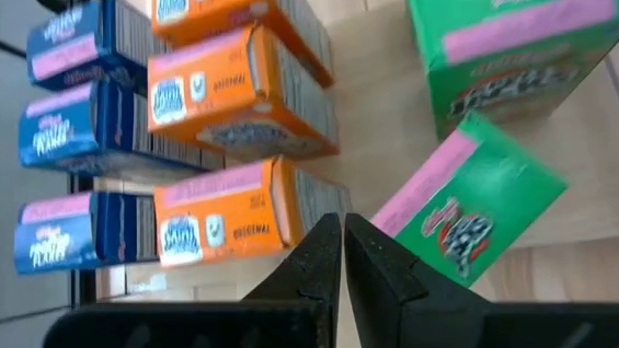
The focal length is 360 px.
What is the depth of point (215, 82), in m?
0.17
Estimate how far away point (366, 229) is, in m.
0.09
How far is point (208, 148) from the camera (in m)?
0.23
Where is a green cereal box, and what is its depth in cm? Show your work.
Pixel: (480, 189)
Edge pixels: (425, 162), (512, 241)
Apparent span = sqrt((512 - 425)^2 + (241 - 162)^2) = 118 px
Actual span: about 3.9 cm
Distance from the camera = focal length * actual span / apparent span = 360 * 3.9 / 118 = 11.9 cm
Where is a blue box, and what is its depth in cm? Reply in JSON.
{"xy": [83, 137], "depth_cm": 19.9}
